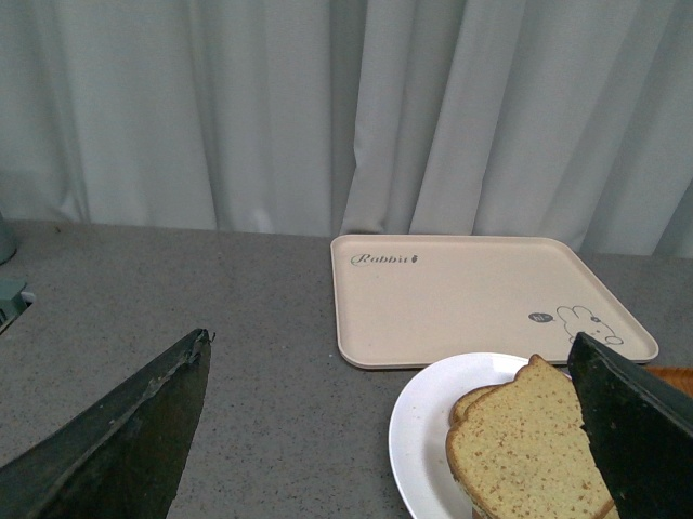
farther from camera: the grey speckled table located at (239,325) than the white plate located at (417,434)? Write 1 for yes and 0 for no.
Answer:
1
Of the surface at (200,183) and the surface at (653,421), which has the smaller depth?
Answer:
the surface at (653,421)
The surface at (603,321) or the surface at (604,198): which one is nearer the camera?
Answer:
the surface at (603,321)
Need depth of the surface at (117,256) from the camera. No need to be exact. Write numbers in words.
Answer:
sixty-one centimetres
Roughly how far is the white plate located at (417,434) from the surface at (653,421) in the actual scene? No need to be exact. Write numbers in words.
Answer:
thirty-two centimetres
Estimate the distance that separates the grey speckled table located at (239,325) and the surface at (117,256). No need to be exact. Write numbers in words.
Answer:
twenty-four centimetres
